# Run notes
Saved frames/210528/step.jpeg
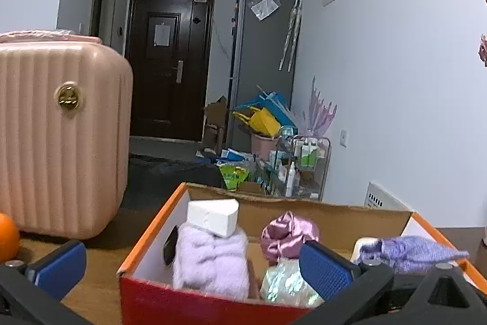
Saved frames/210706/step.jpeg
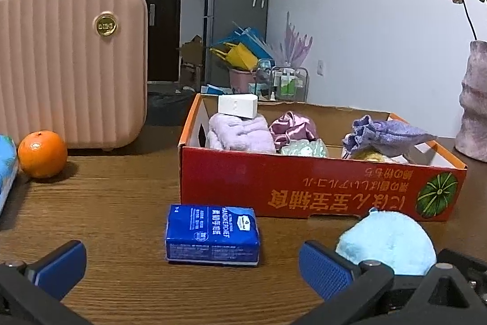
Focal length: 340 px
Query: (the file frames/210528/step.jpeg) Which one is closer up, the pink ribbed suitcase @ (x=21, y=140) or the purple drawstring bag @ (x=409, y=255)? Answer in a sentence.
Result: From the camera's viewpoint, the closer of the pink ribbed suitcase @ (x=21, y=140) and the purple drawstring bag @ (x=409, y=255) is the purple drawstring bag.
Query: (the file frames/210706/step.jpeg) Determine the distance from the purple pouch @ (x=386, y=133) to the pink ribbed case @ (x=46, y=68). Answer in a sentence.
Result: distance from the purple pouch @ (x=386, y=133) to the pink ribbed case @ (x=46, y=68) is roughly 41.0 cm
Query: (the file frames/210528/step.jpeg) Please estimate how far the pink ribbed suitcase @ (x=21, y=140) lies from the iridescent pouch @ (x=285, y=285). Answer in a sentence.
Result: The distance of the pink ribbed suitcase @ (x=21, y=140) from the iridescent pouch @ (x=285, y=285) is about 30.4 cm.
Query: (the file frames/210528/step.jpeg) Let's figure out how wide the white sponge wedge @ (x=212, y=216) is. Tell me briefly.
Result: Width-wise, the white sponge wedge @ (x=212, y=216) comes in at 2.9 cm.
